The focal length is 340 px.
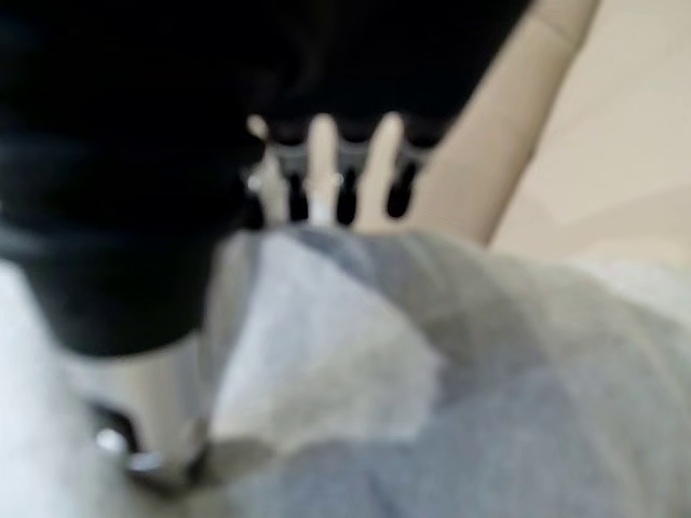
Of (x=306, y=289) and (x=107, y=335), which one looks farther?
(x=306, y=289)

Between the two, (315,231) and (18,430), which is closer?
(18,430)

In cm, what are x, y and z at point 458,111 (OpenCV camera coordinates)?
(3.0, -3.8, 7.8)

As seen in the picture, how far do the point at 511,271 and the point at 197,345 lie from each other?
0.099m

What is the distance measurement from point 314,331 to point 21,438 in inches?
2.68

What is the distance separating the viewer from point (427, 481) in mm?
81

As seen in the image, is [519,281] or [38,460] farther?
[519,281]

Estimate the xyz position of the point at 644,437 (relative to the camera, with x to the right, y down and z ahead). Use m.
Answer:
(0.081, 0.042, 0.086)

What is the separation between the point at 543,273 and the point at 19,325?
0.152 m

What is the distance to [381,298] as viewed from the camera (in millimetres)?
104

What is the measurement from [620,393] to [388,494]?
68 mm

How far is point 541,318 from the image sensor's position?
4.06 inches

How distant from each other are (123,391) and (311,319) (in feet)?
0.159

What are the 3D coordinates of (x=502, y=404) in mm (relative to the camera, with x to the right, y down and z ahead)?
(45, 34, 89)

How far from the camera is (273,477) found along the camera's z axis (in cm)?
7.7

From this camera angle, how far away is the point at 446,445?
8.5 centimetres

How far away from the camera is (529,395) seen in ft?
0.297

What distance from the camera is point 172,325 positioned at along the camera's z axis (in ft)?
0.216

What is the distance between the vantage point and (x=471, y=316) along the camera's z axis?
10.3cm

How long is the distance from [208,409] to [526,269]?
0.108 meters

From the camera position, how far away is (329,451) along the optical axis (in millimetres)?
82
